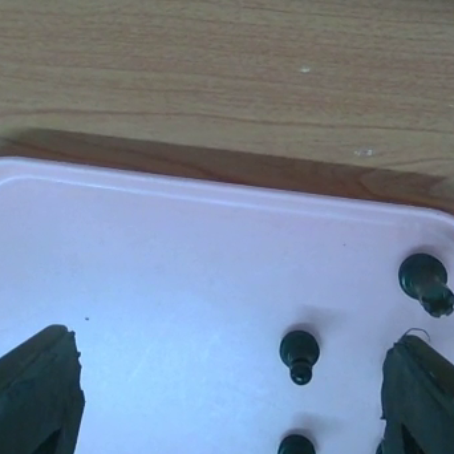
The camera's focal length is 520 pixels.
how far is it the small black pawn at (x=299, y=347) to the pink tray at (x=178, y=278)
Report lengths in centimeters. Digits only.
5.5
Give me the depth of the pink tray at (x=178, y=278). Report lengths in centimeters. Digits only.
21.2
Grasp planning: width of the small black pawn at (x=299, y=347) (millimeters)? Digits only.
15
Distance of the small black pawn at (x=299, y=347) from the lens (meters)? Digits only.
0.204
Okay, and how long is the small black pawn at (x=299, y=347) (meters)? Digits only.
0.022
